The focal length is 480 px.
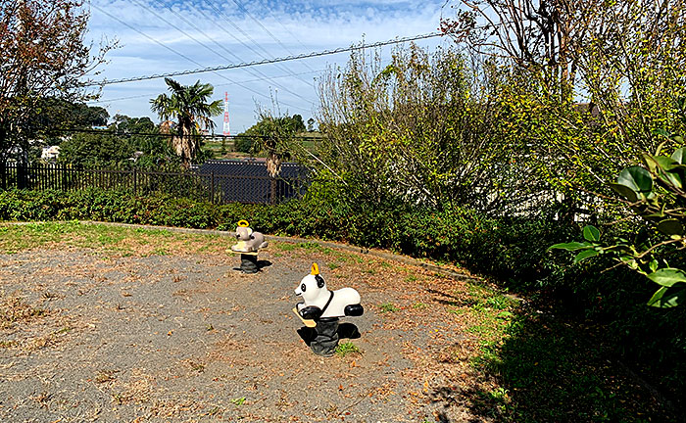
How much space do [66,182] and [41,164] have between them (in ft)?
2.72

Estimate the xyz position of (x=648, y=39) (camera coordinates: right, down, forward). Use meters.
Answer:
(3.48, -1.96, 5.52)

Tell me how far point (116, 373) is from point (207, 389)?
910mm

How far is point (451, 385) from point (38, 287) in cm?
594

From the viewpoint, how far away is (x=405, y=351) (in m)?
5.02

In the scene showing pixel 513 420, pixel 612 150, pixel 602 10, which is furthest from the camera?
pixel 602 10

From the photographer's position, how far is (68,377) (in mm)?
4254

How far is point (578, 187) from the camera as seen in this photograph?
5.29 meters

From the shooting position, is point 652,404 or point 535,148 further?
point 535,148

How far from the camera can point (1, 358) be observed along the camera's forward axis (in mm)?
4559

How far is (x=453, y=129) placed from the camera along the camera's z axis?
29.6ft

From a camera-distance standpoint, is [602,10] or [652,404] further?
[602,10]

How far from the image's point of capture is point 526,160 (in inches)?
271

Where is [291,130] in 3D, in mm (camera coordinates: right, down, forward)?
(-1369, -2151, 12898)

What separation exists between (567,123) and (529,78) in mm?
2167

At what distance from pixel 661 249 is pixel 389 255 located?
5551 millimetres

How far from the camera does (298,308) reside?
4.96 metres

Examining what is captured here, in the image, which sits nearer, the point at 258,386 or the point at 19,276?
the point at 258,386

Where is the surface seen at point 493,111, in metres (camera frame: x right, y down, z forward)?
(2.68, -1.79, 8.63)

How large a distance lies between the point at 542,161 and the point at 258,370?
442 centimetres

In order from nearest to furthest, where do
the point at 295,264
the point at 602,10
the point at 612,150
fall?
the point at 612,150, the point at 602,10, the point at 295,264

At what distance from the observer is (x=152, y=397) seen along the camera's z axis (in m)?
3.96

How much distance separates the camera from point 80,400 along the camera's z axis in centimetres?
387
